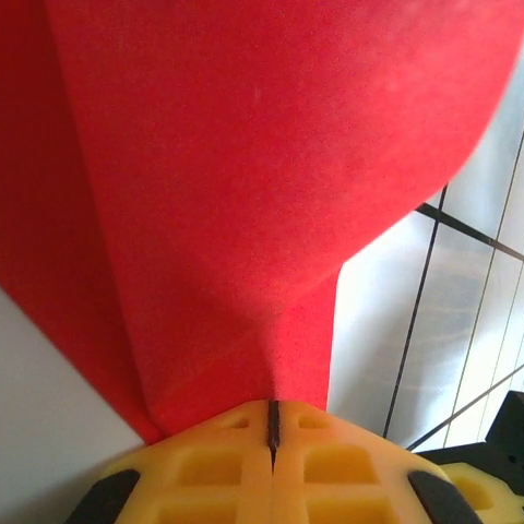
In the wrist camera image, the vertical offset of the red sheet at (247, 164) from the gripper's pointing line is 55 millimeters up.
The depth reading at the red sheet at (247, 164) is 72 millimeters.
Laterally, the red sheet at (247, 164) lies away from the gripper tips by 5 millimeters to the left.
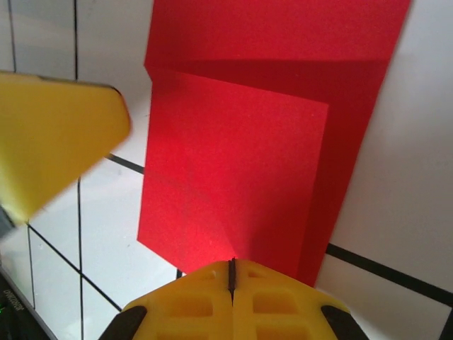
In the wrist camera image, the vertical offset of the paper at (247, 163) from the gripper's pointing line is 29 millimeters up.
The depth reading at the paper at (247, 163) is 105 millimeters.
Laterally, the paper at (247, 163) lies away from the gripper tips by 6 millimeters to the right.
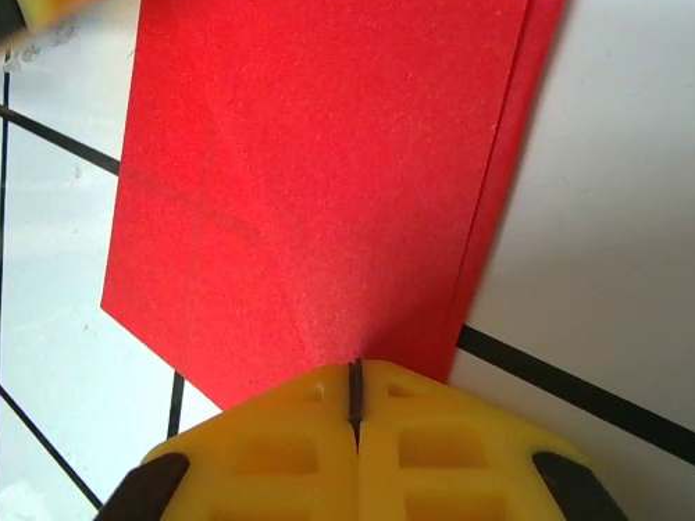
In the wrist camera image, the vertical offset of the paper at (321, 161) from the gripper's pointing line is 34 millimeters up.
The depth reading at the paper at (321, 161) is 97 millimeters.
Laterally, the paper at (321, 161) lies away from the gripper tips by 7 millimeters to the left.
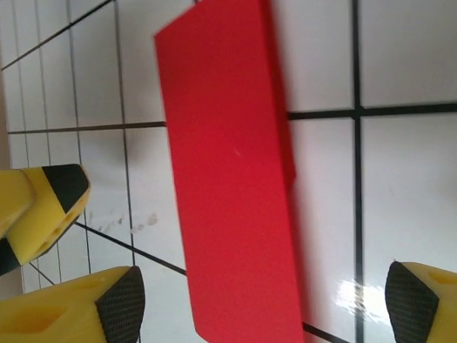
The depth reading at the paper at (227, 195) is 188 millimeters.
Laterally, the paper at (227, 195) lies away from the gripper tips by 19 millimeters to the left.
